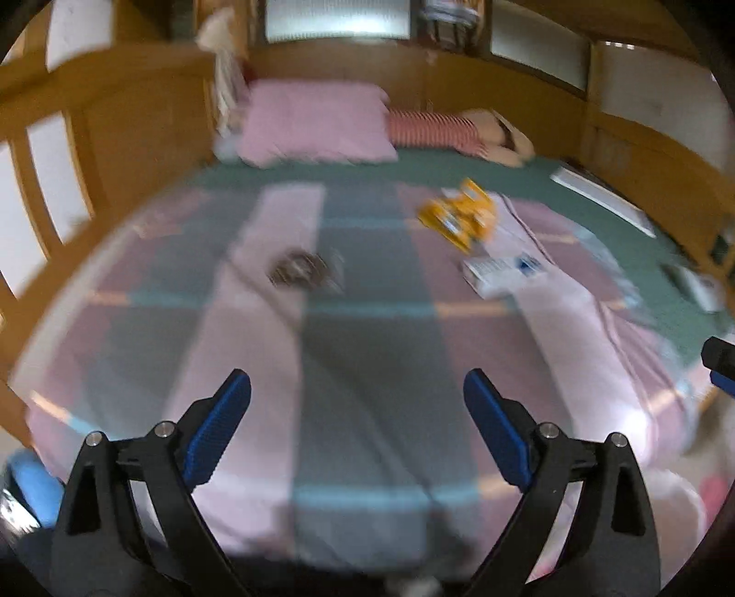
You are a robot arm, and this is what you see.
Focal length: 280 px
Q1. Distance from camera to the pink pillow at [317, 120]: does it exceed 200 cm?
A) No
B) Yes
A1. A) No

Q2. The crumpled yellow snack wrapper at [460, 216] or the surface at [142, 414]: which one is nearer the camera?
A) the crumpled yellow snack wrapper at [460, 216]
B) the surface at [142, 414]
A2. B) the surface at [142, 414]

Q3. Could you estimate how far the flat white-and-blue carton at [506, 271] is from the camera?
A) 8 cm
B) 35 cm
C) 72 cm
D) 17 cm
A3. B) 35 cm

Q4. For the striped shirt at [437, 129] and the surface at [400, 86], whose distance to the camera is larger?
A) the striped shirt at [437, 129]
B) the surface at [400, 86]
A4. B) the surface at [400, 86]

